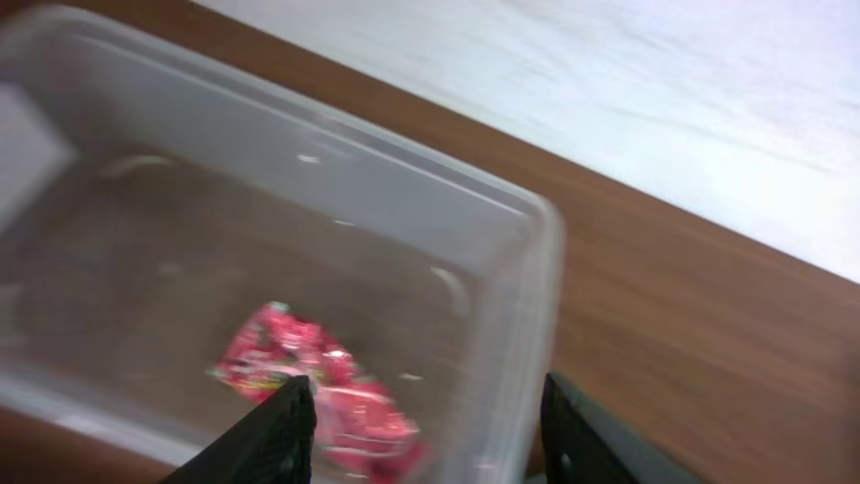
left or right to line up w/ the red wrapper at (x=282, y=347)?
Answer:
Left.
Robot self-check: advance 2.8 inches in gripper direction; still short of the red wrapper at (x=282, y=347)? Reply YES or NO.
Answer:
YES.
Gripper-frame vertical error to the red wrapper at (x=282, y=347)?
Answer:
4.3 inches down.
